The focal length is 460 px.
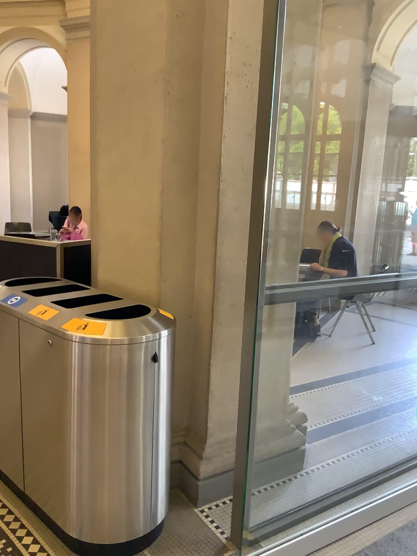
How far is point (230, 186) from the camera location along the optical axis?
85.7 inches

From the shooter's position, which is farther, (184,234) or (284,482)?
(284,482)

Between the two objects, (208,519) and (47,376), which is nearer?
(47,376)

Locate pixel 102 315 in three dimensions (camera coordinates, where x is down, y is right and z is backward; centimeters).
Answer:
(16, -46, -197)

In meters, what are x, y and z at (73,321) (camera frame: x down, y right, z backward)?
(0.18, -0.54, -1.85)

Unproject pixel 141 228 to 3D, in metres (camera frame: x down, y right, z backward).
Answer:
(-0.25, -0.35, -2.36)

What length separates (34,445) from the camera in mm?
2072

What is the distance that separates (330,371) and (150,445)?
2.59 meters

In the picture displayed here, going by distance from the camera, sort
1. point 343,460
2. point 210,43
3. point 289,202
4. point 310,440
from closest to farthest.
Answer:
1. point 210,43
2. point 289,202
3. point 343,460
4. point 310,440

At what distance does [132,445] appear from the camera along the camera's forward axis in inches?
73.0

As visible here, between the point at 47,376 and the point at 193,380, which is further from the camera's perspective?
the point at 193,380

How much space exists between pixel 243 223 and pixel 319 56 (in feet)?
3.08

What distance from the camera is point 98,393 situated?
1788mm

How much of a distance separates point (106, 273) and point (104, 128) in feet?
2.56

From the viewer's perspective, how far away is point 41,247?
2.90 meters

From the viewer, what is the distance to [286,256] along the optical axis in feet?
8.02

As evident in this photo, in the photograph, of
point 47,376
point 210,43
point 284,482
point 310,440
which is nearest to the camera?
point 47,376

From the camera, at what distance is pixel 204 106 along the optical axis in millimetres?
2174

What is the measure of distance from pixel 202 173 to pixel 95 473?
140 centimetres

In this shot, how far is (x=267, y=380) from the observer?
8.22ft

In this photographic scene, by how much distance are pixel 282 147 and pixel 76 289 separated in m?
1.31

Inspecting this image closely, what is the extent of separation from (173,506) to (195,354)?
2.45ft

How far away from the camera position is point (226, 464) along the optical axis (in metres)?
2.36
